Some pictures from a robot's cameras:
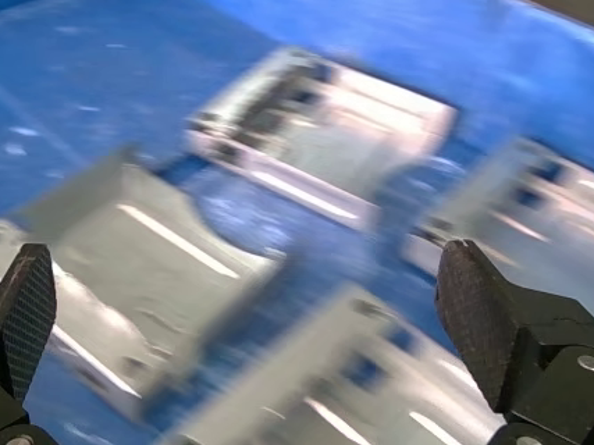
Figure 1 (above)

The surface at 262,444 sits 22.5 cm from the camera.
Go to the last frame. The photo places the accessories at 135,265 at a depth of 28.2 cm.
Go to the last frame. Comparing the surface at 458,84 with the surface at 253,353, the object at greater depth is the surface at 458,84.
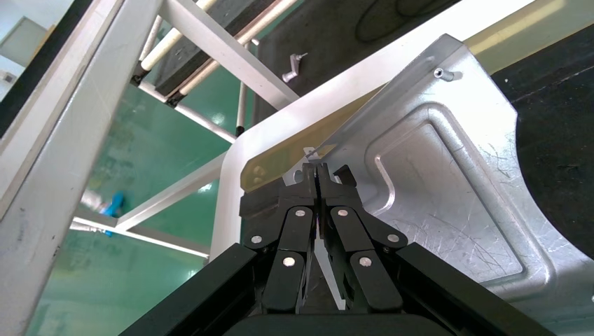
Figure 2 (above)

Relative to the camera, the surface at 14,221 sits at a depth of 16.0 cm.
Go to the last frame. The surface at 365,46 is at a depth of 89.0 cm.
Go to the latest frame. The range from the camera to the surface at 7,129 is 17.7 cm.
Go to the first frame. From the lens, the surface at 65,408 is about 23.0 cm away.
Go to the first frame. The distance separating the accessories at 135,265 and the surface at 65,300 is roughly 4.1 cm.
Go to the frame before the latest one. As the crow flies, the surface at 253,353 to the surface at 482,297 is 13.8 cm.
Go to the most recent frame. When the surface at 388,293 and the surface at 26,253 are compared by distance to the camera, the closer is the surface at 388,293.
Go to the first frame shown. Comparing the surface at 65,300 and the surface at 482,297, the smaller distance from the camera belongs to the surface at 482,297.
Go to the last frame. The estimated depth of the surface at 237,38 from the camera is 69.3 cm.
